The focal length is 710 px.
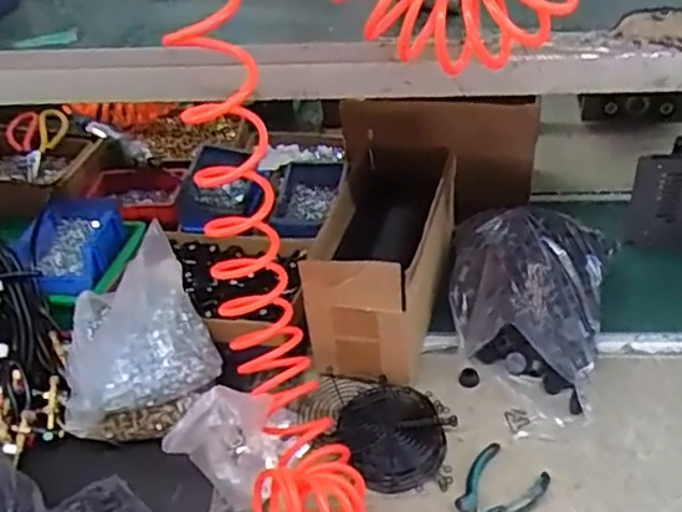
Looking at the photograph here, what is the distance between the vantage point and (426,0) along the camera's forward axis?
590 mm

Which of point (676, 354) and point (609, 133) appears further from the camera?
point (609, 133)

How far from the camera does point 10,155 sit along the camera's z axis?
4.518ft

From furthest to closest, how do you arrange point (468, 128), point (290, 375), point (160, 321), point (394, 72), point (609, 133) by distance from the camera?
point (609, 133) > point (468, 128) > point (160, 321) > point (290, 375) > point (394, 72)

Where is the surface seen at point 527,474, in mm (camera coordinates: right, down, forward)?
(201, 235, 756)

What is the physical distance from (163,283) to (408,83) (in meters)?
0.415

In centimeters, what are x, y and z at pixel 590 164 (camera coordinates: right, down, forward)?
(48.1, -17.6, 132.8)

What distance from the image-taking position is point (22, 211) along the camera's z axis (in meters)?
1.205

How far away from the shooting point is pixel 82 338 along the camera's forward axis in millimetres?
780

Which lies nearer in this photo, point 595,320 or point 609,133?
point 595,320

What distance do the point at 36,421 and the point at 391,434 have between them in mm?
432

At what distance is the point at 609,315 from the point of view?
2.999 ft

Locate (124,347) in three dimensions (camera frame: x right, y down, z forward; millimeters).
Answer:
(-251, 106, 855)

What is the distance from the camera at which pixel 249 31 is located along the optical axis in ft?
3.137

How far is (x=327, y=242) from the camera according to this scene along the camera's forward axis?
34.90 inches

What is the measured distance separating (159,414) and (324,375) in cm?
20.0

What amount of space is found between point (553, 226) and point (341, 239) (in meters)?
0.283

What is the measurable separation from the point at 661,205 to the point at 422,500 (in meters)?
0.556

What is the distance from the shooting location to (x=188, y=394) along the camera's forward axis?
0.854 m

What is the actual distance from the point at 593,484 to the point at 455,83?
446mm

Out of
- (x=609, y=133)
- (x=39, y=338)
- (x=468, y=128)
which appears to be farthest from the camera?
(x=609, y=133)

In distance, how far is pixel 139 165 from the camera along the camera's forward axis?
129.2cm

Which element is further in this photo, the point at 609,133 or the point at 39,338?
the point at 609,133
